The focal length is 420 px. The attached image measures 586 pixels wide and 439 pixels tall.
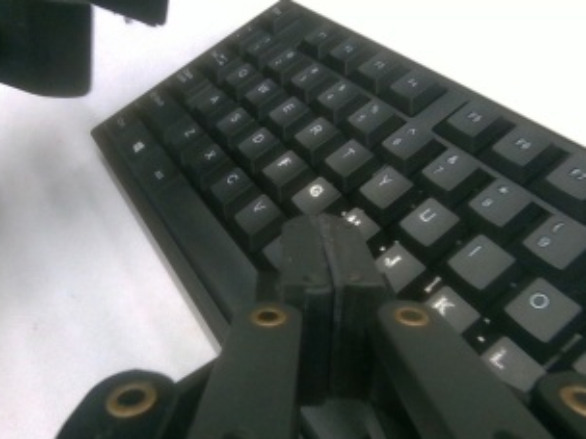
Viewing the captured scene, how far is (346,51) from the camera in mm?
183

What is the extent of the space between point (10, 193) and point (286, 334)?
214 mm

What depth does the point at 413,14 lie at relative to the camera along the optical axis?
22.5 cm

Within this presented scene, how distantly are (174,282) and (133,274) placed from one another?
1.9cm

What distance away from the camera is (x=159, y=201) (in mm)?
164

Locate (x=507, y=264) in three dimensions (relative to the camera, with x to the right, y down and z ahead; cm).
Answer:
(5.8, 1.2, 11.6)

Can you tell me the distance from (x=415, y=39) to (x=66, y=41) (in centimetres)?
17.5

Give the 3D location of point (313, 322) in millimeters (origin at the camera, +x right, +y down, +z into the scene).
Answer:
(3, 18, 73)

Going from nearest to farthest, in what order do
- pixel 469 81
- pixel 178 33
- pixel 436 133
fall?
pixel 436 133 < pixel 469 81 < pixel 178 33

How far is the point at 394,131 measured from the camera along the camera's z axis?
0.515 ft

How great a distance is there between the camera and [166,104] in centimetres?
19.6

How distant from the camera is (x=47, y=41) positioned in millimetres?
87

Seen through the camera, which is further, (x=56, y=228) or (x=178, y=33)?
(x=178, y=33)

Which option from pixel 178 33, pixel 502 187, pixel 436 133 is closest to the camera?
pixel 502 187

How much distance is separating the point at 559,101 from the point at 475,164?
0.224 feet

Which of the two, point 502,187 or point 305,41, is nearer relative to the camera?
point 502,187

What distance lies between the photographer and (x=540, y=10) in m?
0.20

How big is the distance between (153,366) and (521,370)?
4.46 inches

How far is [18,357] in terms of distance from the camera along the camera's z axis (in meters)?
0.16

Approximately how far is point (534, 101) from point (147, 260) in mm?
172

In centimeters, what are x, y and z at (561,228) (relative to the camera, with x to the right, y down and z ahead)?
(7.4, 0.2, 11.8)

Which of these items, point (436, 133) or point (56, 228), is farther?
point (56, 228)

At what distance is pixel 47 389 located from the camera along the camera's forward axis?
0.485 feet
